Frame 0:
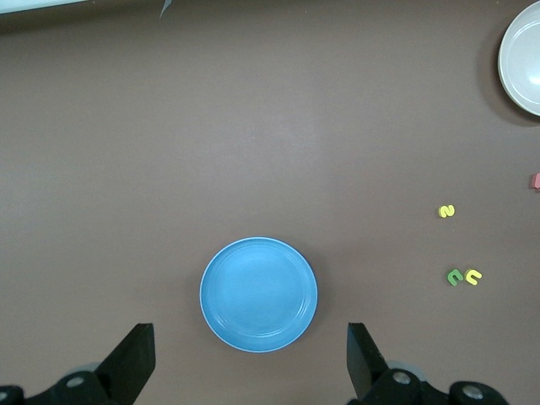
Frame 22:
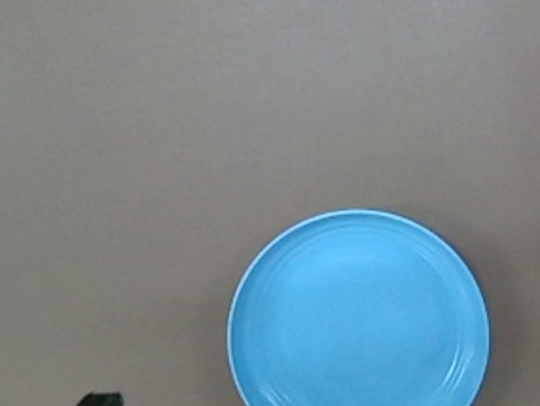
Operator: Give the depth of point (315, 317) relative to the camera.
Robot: 58 cm.
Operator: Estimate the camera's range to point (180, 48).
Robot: 58 cm.
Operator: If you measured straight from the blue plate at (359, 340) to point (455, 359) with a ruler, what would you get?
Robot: 8 cm.
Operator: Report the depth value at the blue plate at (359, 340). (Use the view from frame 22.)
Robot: 58 cm.
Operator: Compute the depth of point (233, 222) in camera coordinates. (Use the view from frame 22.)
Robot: 59 cm.
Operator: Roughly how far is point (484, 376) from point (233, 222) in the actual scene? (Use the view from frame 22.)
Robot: 23 cm.
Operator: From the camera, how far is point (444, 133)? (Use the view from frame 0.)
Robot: 56 cm.
